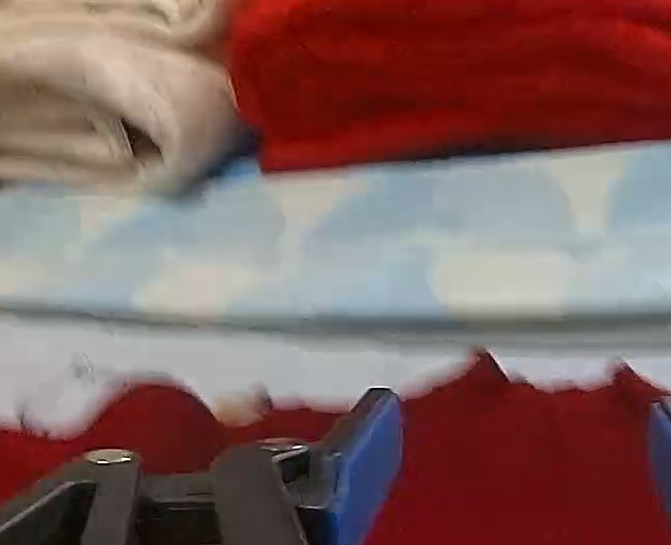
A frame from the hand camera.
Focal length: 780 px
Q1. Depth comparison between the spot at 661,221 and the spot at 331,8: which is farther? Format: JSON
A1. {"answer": "spot at 331,8"}

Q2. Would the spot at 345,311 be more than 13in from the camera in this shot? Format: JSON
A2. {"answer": true}

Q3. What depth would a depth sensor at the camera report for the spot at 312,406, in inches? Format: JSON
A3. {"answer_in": 21.5}

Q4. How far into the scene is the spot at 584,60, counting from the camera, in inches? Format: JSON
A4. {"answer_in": 27.5}

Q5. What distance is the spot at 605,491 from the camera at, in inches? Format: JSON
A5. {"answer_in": 16.0}

